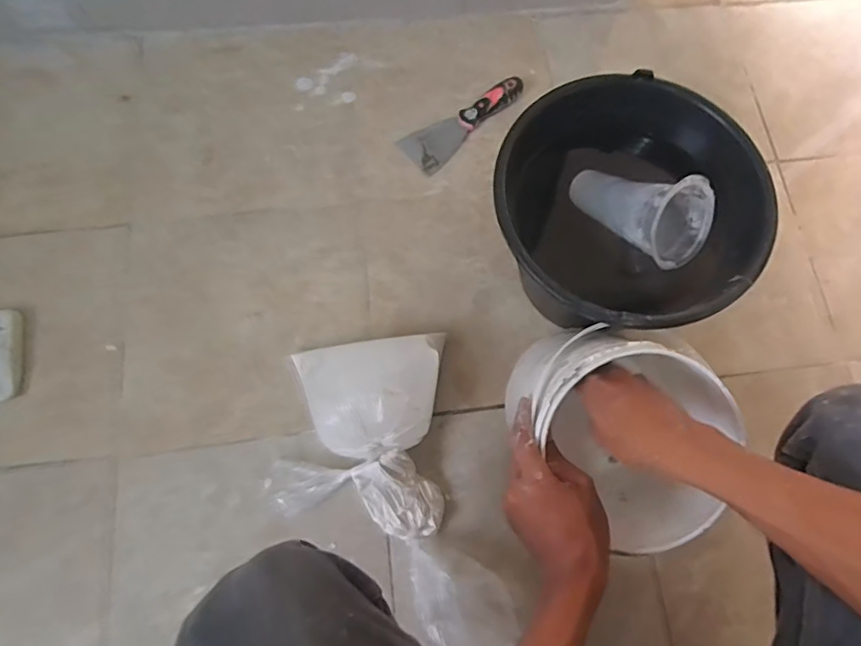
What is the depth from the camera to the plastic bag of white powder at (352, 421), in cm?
60.2
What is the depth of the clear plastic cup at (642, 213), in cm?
61.3
